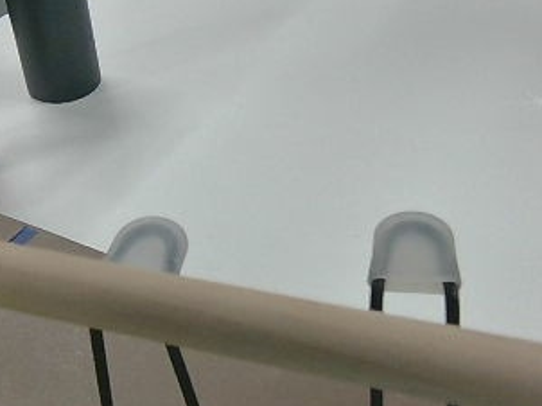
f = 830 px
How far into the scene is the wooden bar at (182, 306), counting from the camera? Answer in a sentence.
I'd estimate 16.2cm.

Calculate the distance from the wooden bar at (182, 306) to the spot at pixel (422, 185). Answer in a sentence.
It's about 50.6cm.

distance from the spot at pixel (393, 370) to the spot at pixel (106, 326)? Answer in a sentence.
It's about 5.8cm.

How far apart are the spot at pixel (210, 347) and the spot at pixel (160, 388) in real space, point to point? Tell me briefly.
21.5cm

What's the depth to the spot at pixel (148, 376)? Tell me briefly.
Roughly 37.4cm from the viewpoint.

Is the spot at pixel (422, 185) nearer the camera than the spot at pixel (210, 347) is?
no

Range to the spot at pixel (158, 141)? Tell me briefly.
Somewhere near 71.1cm.

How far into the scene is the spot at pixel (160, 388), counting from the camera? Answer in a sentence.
The spot at pixel (160, 388) sits about 36.8cm away.

